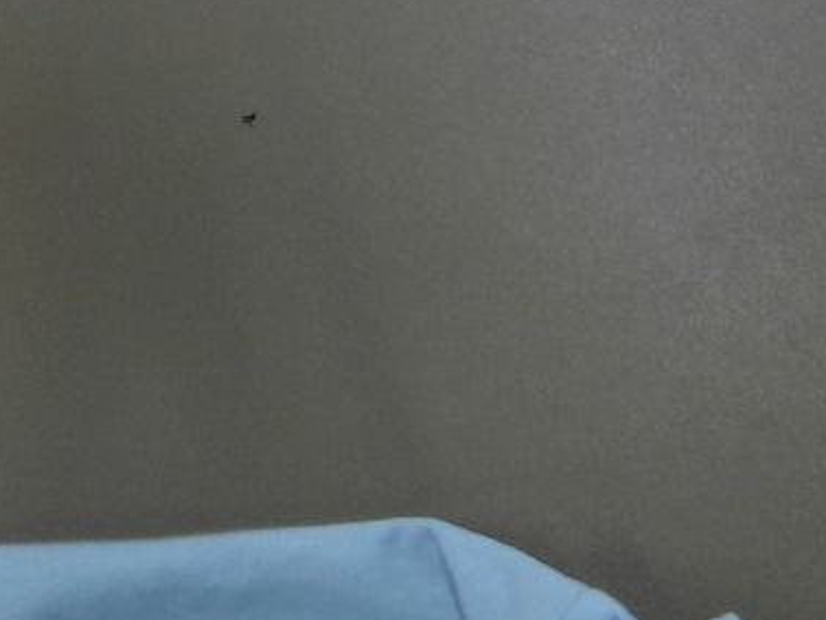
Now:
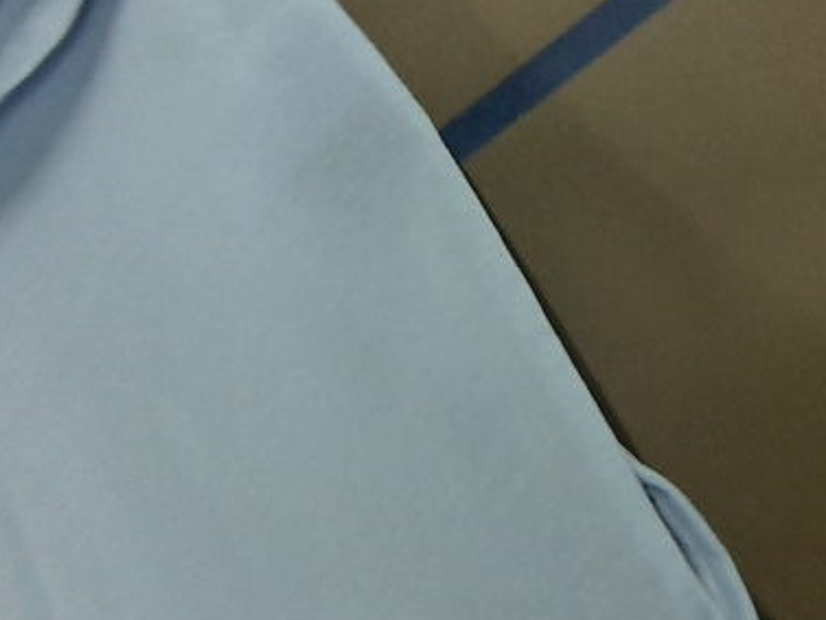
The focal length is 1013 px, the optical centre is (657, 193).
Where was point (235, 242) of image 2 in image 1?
out of view
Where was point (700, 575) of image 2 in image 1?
out of view
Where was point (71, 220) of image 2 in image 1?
out of view
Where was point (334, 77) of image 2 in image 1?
out of view
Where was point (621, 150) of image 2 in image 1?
out of view
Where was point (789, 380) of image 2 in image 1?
out of view
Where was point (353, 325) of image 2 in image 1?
out of view
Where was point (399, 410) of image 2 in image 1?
out of view
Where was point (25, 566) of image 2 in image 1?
out of view
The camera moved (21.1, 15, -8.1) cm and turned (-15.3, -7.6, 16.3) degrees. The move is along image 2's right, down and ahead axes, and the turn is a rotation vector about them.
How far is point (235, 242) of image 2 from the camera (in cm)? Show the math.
In image 1: out of view, so can't triangulate
Estimated depth ≈ 23.5 cm
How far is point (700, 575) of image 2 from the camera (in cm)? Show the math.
In image 1: out of view, so can't triangulate
Estimated depth ≈ 19.2 cm
